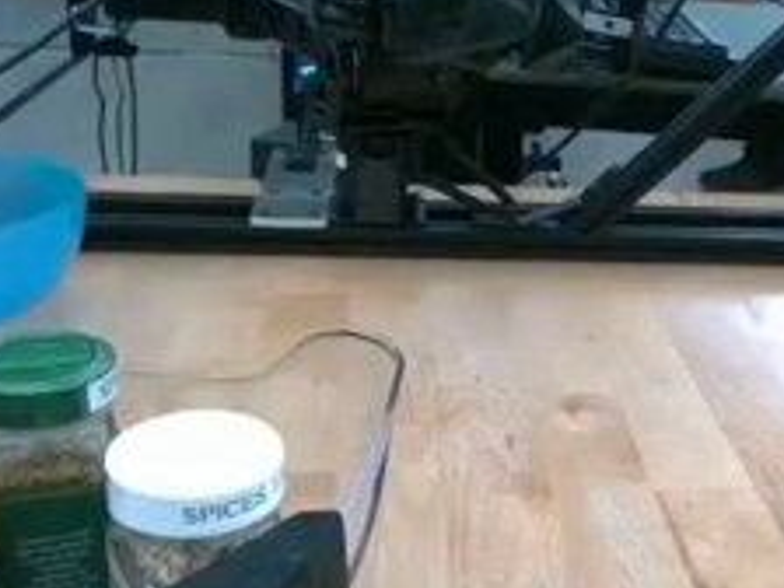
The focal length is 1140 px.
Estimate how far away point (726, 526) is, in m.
0.480
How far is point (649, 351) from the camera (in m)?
0.643
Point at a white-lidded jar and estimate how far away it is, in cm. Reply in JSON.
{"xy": [194, 467], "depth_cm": 28.2}
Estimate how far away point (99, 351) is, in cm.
34.0
